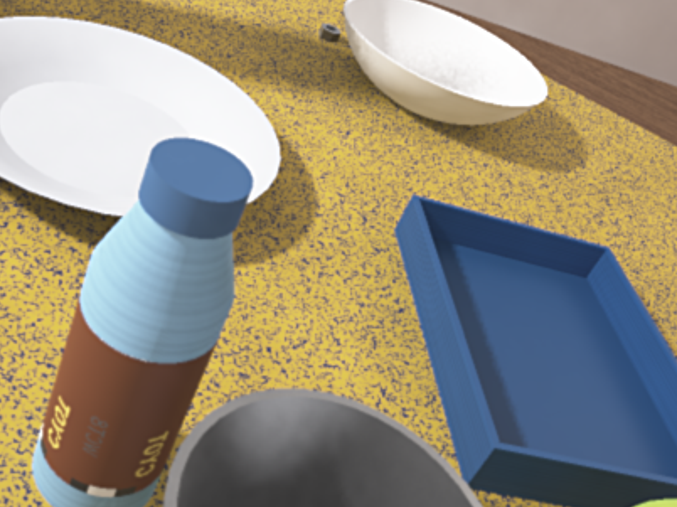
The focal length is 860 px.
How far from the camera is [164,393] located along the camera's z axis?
25.7cm

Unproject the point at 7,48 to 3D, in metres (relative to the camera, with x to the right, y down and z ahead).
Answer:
(-0.191, -0.118, 0.475)

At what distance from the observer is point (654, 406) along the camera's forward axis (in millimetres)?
467

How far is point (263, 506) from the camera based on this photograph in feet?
0.873

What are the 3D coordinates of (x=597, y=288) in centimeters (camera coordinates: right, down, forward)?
(15.6, 2.1, 53.5)

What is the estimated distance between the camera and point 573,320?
503 millimetres

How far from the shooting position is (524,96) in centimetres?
68.3

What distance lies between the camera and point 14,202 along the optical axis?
1.308 ft

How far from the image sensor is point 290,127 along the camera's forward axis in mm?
563

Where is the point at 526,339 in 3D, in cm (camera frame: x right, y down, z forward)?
(10.0, 4.5, 47.0)

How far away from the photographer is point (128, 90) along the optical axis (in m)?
0.511

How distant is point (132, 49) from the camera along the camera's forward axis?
0.524 metres
